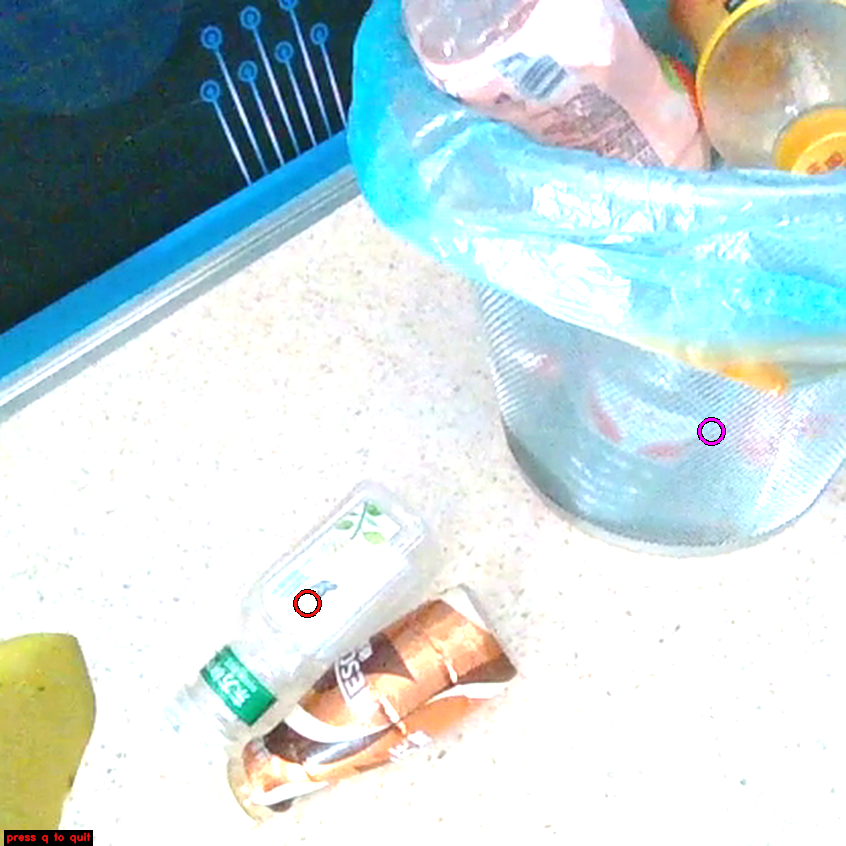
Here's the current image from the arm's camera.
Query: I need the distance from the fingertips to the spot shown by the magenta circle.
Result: around 0.272 m
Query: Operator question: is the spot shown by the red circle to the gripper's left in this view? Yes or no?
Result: yes
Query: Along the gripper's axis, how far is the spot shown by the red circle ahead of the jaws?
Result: around 0.241 m
